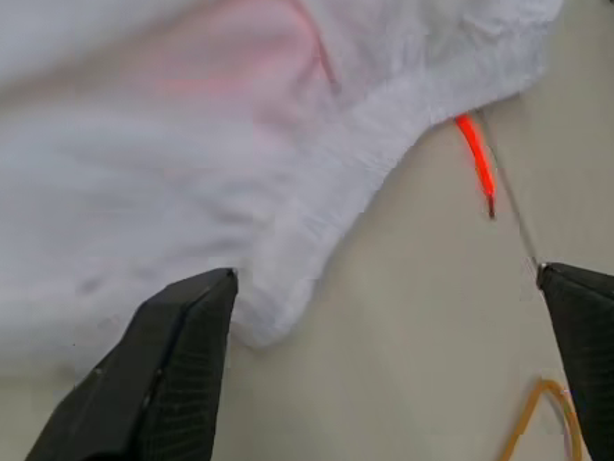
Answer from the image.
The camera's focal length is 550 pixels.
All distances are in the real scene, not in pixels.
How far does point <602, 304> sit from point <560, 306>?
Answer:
That's roughly 1.5 centimetres.
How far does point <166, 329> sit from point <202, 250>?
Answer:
That's roughly 5.5 centimetres.
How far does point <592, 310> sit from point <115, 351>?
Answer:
That's roughly 6.9 centimetres.
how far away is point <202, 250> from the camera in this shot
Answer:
That's 12.8 centimetres.
